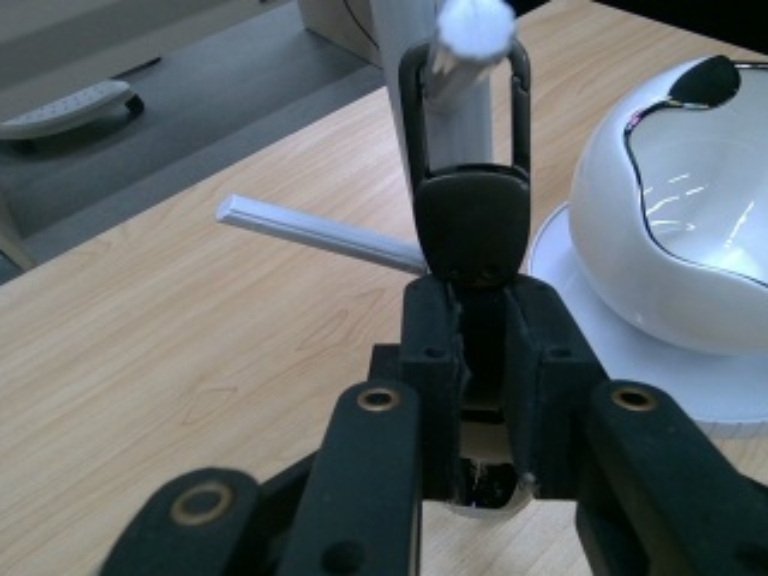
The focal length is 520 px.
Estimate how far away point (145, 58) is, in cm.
120.8
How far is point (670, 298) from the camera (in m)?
0.200
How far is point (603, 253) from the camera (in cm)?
21.5
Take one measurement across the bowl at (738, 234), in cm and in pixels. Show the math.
Physical span ≈ 12.1 cm
Edge pixels: (727, 58), (745, 352)
Span in pixels = sqrt((745 - 727)^2 + (352 - 58)^2) = 295 px
